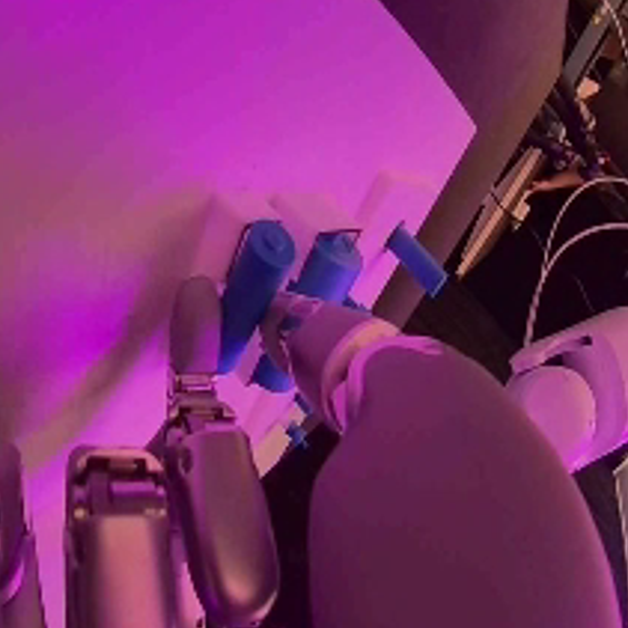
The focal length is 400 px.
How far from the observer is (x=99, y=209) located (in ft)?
0.28

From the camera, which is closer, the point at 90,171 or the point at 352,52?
the point at 90,171

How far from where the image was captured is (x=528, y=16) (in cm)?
28.2

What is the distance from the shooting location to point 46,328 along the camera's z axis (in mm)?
87

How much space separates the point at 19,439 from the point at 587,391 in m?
0.42

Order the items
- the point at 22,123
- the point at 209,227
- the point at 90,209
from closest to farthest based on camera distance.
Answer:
the point at 22,123, the point at 90,209, the point at 209,227

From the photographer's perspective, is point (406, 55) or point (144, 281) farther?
point (406, 55)

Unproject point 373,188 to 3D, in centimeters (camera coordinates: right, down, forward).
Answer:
(3.2, -5.3, 21.1)

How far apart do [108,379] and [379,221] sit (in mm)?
164

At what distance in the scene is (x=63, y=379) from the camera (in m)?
0.10

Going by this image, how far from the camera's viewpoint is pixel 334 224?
15.4 centimetres

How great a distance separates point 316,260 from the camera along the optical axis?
145 millimetres

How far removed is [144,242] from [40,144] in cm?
4.1

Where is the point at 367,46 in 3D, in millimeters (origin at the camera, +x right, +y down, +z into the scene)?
(21, -78, 137)

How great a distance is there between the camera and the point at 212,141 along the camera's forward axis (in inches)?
4.13

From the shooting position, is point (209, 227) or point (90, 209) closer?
point (90, 209)

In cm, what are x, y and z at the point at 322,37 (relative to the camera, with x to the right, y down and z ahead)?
(0.4, -6.9, 11.6)

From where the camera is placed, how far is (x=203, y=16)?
80 millimetres

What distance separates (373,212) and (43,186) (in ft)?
0.56

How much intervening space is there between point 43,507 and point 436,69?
0.24 metres

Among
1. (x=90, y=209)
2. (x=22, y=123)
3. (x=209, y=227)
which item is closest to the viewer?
(x=22, y=123)

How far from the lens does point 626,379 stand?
1.056 ft
